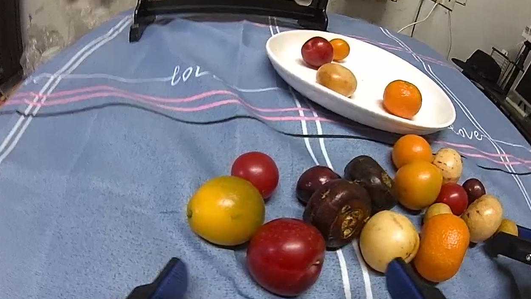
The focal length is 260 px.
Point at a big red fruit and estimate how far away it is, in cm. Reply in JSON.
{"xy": [286, 255], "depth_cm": 11.4}
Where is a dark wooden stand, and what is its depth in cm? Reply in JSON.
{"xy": [234, 7], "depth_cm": 39.9}
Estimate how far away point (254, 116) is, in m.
0.216
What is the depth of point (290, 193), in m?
0.180
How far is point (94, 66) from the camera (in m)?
0.242
